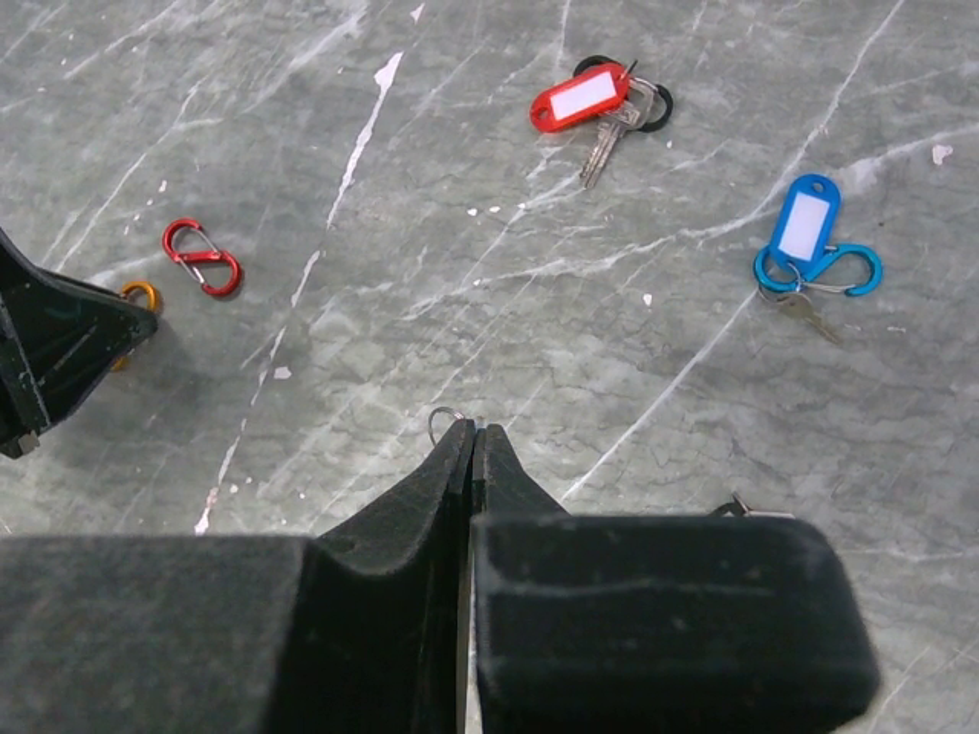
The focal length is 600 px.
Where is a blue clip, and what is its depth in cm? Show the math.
Pixel: (820, 272)
Edge pixels: (817, 290), (821, 176)
Span in pixels = sqrt((821 - 817)^2 + (290 - 176)^2) = 114 px
True span: about 5.1 cm
Depth = focal length * true span / span in pixels = 600 * 5.1 / 114 = 26.8 cm
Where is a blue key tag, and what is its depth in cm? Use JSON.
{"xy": [806, 219], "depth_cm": 25.6}
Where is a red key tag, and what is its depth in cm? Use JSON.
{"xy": [580, 104], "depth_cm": 28.0}
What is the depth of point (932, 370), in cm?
24.7
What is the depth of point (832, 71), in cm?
27.3
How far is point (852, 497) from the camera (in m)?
0.24
